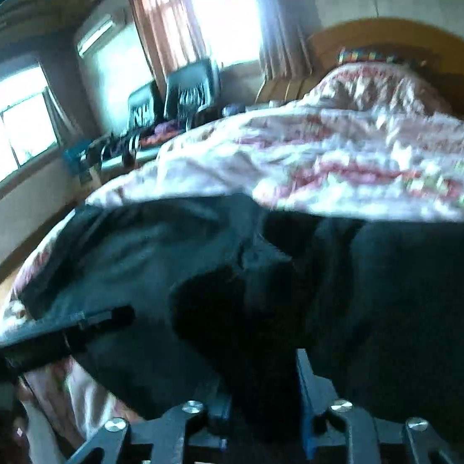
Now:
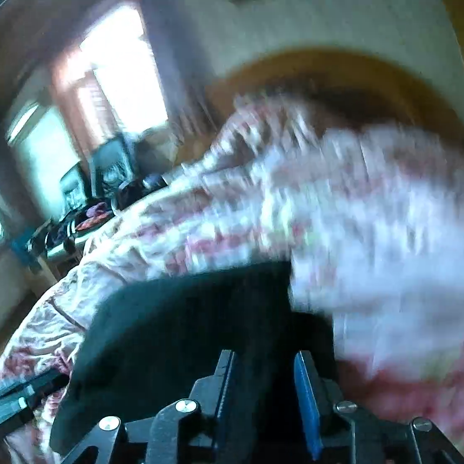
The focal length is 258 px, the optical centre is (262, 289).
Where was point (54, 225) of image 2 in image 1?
[114, 139]
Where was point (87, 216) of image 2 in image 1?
[154, 133]
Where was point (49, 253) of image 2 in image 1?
[104, 165]
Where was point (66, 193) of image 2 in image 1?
[133, 110]
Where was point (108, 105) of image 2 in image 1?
[195, 29]
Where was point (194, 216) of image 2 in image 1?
[312, 142]
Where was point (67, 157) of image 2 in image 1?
[140, 75]
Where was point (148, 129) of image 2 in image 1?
[236, 61]
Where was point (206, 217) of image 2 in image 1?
[328, 146]
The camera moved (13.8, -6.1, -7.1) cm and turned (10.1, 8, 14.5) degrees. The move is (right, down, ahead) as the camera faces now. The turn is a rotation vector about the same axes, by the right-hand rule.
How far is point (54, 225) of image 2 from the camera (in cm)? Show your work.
Match in image 1: (114, 139)
Lens distortion: too large to triangulate
Depth by eye ≈ 212.5 cm
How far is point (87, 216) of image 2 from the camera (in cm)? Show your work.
Match in image 1: (154, 133)
Lens distortion: too large to triangulate
Depth by eye ≈ 173.1 cm
